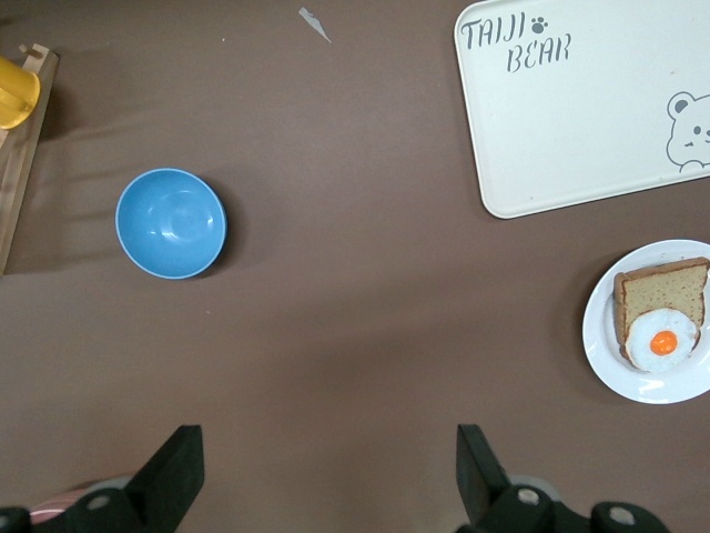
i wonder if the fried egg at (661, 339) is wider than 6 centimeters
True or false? True.
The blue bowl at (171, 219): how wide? 13 centimeters.
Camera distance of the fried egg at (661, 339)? 56 centimeters.
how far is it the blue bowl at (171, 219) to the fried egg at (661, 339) 66 centimeters.
